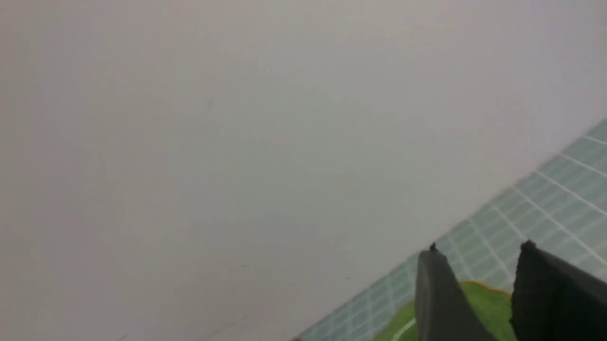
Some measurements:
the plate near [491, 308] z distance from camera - 53.3 centimetres.
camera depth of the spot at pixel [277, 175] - 58.4 centimetres.
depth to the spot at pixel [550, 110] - 59.8 centimetres.
